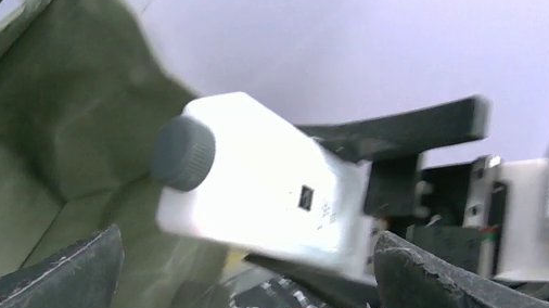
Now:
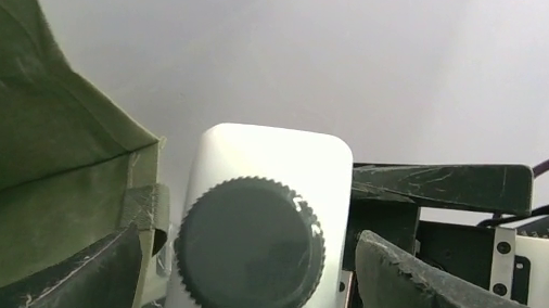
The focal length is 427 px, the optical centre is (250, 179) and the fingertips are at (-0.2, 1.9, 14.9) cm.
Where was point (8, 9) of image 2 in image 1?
[119, 30]
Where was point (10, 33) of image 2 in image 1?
[124, 50]
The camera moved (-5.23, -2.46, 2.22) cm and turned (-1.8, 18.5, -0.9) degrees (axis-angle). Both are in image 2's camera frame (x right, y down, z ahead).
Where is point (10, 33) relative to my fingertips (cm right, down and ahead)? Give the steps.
In image 1: (124, 50)
Lens distortion: small
Corrected for the turn = (124, 50) rotated by (1.8, -18.5, 0.9) degrees = (-48, 8)
Parallax in x = -48 - 10 = -58 px
Pixels from centre = -48 - 250 = -298 px
Depth = (focal length * move right - pixels from centre * move ahead) / parallax = (427 * (-5.23) - (-298) * 2.22) / (-58) = (-2233.21 - (-661.56)) / (-58) = -1571.65 / (-58) = 27.1 cm
Right of the camera ≈ -15.5 cm
Down from the camera ≈ -9.5 cm
From the fingertips = (right, down, depth) - fingertips = (-15.5, -9.5, 27.1) - (-0.2, 1.9, 14.9) = (-15.3, -11.4, 12.2) cm
Between the fingers? no
